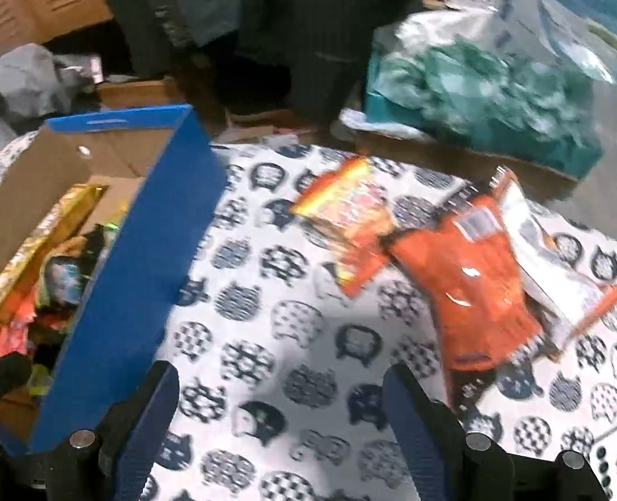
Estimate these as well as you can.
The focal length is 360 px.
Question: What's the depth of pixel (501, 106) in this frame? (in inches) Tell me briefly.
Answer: Looking through the camera, pixel (501, 106) is about 14.1 inches away.

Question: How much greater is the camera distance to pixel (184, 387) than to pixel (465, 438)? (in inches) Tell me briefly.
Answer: Relative to the camera, pixel (184, 387) is deeper than pixel (465, 438) by 7.3 inches.

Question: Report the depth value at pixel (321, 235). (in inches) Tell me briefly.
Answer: Measured from the camera, pixel (321, 235) is 12.7 inches away.

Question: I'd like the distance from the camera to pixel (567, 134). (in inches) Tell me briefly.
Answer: The camera sees pixel (567, 134) at a depth of 13.3 inches.

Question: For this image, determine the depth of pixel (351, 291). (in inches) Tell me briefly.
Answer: The camera sees pixel (351, 291) at a depth of 11.7 inches.

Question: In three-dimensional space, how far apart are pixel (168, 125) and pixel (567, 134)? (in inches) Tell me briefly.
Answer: The Euclidean distance from pixel (168, 125) to pixel (567, 134) measures 17.7 inches.

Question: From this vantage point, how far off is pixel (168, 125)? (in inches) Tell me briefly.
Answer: Relative to the camera, pixel (168, 125) sits at a depth of 11.8 inches.

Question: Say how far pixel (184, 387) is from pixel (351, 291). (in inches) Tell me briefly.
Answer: In the real scene, pixel (184, 387) and pixel (351, 291) are separated by 6.3 inches, point to point.

